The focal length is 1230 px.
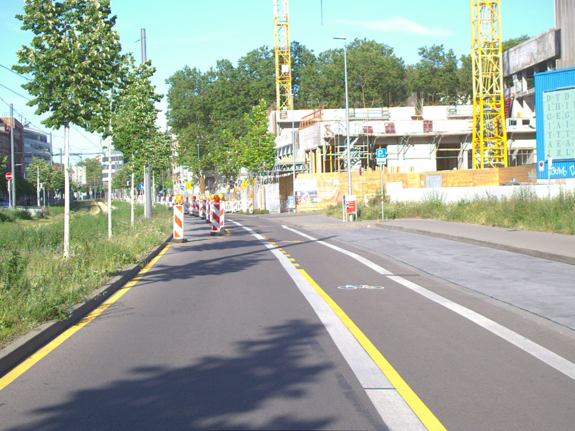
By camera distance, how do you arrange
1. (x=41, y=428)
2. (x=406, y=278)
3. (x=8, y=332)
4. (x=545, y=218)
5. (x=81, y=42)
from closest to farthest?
1. (x=41, y=428)
2. (x=8, y=332)
3. (x=406, y=278)
4. (x=81, y=42)
5. (x=545, y=218)

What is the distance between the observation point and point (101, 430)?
813 centimetres

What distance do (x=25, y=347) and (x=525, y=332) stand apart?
564 centimetres

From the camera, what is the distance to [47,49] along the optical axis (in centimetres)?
2520

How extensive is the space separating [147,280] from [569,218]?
1855cm

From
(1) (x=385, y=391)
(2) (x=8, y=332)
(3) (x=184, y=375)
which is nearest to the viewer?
(1) (x=385, y=391)

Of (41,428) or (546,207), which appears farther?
(546,207)

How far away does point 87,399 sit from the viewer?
30.0ft

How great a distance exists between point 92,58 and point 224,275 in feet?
18.6

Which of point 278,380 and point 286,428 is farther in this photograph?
point 278,380

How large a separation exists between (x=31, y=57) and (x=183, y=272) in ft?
17.3

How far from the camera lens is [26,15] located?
2495 cm

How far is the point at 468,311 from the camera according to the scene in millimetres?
16164

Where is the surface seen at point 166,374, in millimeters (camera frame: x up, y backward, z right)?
(-1340, -10423, -1026)

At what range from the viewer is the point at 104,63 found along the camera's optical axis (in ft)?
82.7

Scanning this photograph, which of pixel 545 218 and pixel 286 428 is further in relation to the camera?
pixel 545 218

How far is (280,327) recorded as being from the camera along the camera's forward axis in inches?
559

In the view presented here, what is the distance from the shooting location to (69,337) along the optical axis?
13102 mm

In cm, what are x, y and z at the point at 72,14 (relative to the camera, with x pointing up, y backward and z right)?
(411, -2524, -443)

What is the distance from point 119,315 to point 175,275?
7.41 metres

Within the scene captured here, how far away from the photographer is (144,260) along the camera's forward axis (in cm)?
2534

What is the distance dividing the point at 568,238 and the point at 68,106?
13.0 metres

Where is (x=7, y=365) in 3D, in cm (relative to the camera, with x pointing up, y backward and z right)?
(-126, -1037, -237)
